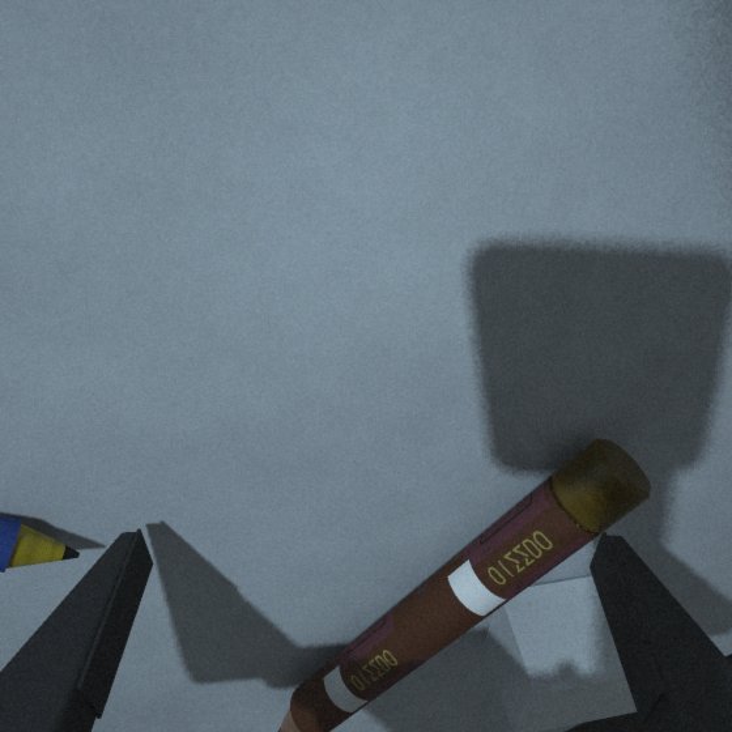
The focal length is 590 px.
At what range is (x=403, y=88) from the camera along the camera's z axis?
75mm

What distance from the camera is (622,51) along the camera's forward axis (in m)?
0.076

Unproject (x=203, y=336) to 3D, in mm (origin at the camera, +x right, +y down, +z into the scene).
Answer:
(-26, -5, 94)

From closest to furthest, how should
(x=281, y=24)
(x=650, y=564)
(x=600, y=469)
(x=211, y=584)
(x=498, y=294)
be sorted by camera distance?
(x=281, y=24), (x=498, y=294), (x=600, y=469), (x=211, y=584), (x=650, y=564)

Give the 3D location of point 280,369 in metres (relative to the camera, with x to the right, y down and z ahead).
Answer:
(-0.015, 0.001, 0.101)

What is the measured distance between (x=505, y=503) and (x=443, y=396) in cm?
4.2

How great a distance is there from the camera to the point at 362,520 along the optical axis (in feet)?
0.438

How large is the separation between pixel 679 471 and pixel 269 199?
0.118m

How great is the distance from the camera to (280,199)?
8.1 cm

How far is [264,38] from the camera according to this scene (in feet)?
0.224

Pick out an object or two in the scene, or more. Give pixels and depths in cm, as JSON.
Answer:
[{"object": "block", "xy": [557, 658], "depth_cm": 15.0}, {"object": "marker", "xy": [475, 583], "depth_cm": 13.6}]

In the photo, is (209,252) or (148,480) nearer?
(209,252)

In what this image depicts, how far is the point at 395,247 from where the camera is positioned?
3.51 inches

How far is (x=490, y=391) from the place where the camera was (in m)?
0.113

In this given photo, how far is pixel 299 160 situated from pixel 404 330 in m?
0.034

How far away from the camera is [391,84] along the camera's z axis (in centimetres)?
7.4

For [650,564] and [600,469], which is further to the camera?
[650,564]
